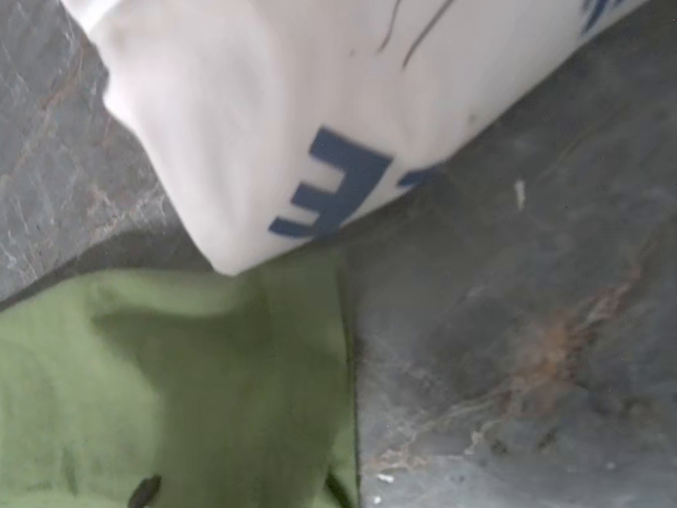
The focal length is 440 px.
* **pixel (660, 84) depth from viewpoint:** 111 millimetres
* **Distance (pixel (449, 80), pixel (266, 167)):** 37 millimetres
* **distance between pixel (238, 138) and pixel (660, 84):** 87 millimetres
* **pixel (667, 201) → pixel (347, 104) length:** 70 millimetres
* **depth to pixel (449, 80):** 90 millimetres
